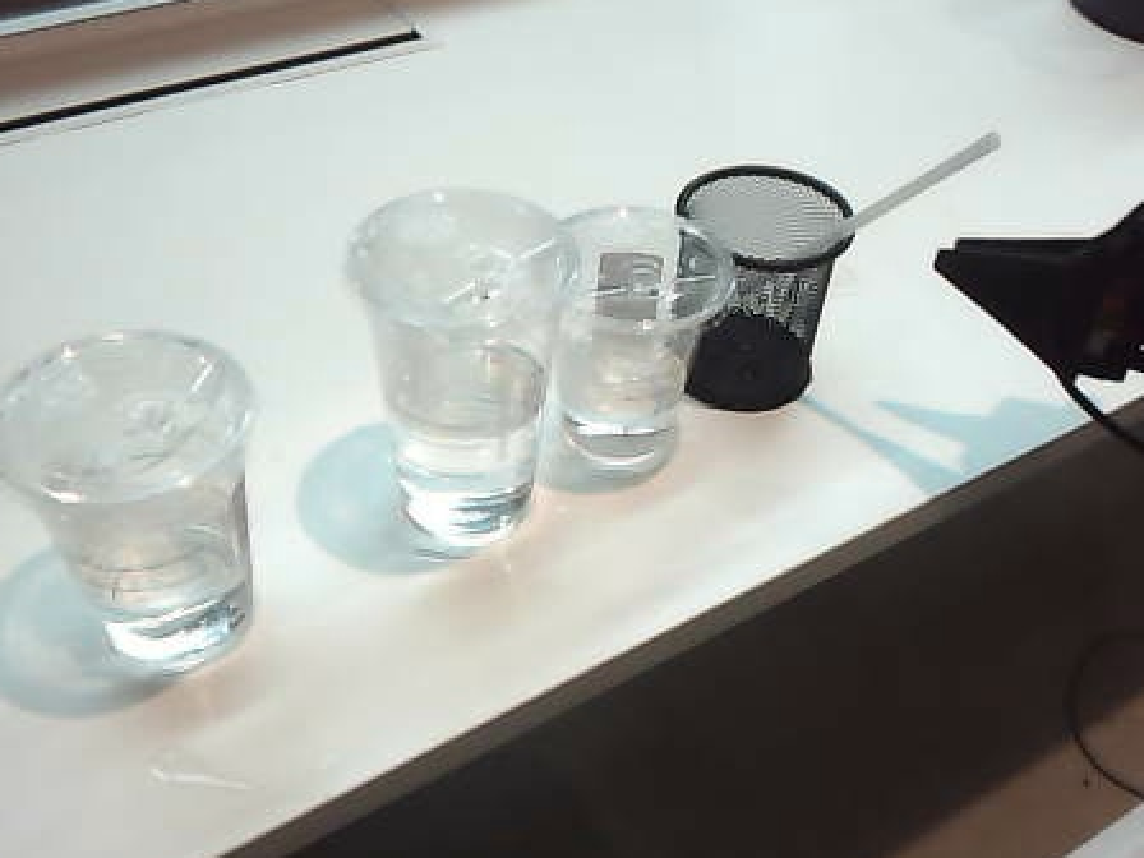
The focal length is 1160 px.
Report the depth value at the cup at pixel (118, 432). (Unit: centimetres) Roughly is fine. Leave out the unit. 43
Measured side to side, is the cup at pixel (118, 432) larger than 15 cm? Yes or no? no
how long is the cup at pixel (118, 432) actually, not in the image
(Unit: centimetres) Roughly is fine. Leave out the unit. 14
